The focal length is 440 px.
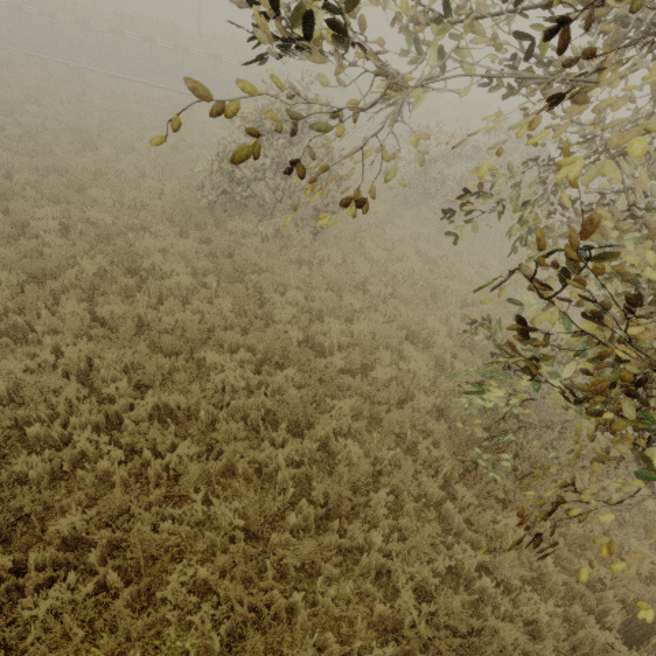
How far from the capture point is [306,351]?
861 centimetres

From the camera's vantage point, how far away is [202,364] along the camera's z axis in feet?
25.9

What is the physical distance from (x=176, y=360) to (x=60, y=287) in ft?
9.75

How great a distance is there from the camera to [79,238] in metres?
10.0

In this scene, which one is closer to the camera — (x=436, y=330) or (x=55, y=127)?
(x=436, y=330)

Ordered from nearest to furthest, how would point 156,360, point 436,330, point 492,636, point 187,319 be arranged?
point 492,636 < point 156,360 < point 187,319 < point 436,330

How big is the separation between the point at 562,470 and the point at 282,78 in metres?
31.4

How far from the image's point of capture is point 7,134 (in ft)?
46.4

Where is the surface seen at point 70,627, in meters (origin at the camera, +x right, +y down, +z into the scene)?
(-2.69, 3.15, 4.48)

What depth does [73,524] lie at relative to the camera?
5080mm

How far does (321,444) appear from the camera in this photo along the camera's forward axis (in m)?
7.00

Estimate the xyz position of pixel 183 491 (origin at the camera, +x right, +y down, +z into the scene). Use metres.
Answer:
(-1.93, 2.21, 5.81)

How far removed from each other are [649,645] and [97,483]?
24.1 feet

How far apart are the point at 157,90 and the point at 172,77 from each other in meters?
2.87

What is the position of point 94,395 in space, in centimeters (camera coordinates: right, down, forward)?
(-368, 110, 703)

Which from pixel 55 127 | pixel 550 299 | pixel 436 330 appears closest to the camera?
pixel 550 299

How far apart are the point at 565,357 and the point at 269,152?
8424 millimetres

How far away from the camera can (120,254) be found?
383 inches

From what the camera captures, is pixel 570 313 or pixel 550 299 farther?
pixel 570 313

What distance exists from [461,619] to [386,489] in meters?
1.79

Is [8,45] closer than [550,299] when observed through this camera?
No

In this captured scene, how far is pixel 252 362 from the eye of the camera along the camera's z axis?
815 cm

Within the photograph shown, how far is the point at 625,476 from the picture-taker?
6.94m
